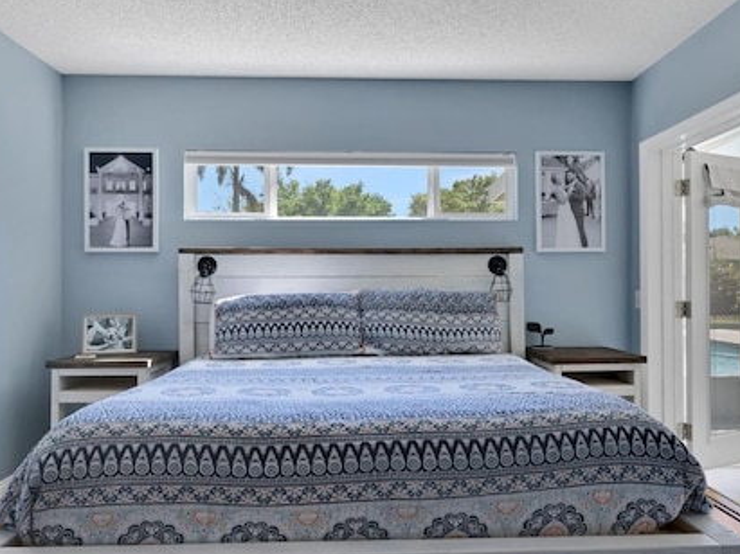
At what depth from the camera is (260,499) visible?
5.69 feet

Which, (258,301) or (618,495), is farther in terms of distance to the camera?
(258,301)

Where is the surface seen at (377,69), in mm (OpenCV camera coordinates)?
(46, -1243, 3875)

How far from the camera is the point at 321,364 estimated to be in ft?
9.88

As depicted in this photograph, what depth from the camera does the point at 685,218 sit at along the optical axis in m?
3.79

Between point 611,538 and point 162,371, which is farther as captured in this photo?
point 162,371

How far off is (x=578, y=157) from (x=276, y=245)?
2.02m

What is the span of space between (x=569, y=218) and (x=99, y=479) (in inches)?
128

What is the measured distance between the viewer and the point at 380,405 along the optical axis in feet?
6.39

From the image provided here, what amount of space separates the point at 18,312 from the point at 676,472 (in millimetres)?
3297

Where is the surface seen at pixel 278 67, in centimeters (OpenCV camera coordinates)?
(-54, -124, 384)

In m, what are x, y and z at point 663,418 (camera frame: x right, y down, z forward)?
(1.77, 0.85, 3.82)

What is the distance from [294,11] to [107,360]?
2.05 metres

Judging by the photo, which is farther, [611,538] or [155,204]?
[155,204]

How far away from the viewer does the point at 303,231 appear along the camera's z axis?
408 centimetres

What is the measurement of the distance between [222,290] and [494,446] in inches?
99.0

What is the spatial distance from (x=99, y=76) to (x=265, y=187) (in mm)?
1207

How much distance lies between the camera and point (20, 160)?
357cm

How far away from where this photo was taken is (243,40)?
343 cm

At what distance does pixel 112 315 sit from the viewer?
3878 millimetres

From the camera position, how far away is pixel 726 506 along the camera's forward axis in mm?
3156
